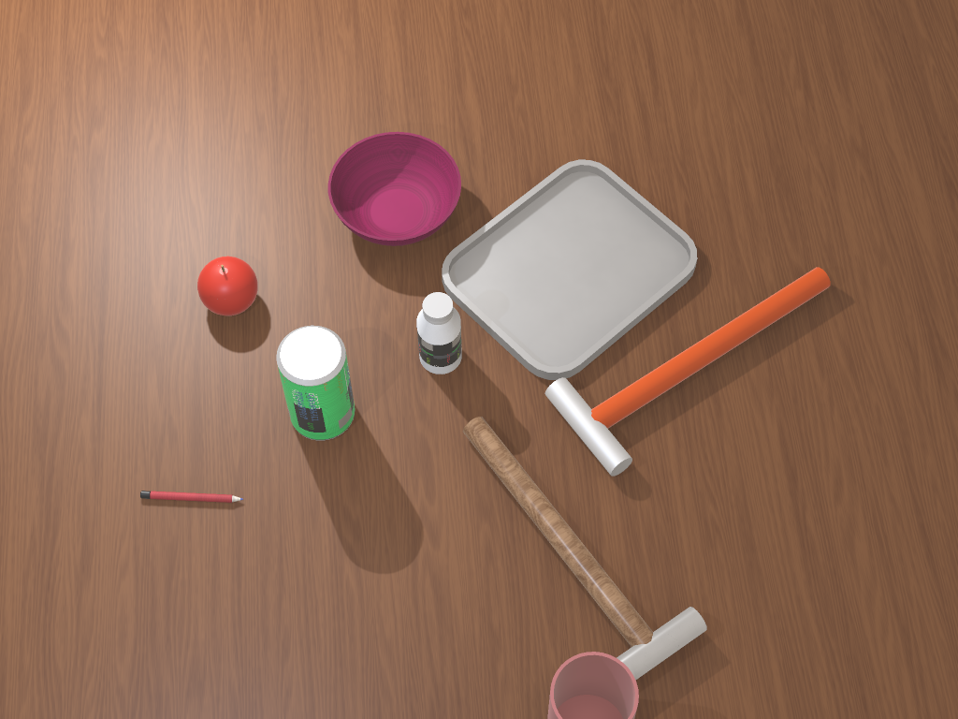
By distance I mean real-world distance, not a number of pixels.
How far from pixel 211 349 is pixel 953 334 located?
2.527 feet

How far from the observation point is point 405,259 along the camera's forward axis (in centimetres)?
171.9

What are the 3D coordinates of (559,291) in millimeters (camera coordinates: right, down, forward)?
(85, -72, 1694)

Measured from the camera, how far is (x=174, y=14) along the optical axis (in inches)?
74.51

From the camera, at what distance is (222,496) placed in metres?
1.574

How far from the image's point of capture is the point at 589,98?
1825mm

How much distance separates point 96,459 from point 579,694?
0.534 meters

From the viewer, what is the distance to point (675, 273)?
5.588 ft

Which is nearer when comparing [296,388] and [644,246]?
[296,388]

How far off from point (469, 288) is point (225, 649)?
0.456 meters

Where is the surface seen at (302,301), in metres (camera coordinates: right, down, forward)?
(-0.186, -0.061, 1.694)

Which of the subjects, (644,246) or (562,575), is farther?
(644,246)

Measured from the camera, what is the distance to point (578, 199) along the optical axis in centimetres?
175.2

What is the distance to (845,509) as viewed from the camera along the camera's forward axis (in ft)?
5.150

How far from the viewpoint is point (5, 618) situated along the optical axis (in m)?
1.522

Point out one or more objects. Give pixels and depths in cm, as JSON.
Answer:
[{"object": "bottle", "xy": [439, 334], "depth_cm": 158.5}]

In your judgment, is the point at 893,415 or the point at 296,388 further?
the point at 893,415

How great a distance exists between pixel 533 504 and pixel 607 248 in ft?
1.054
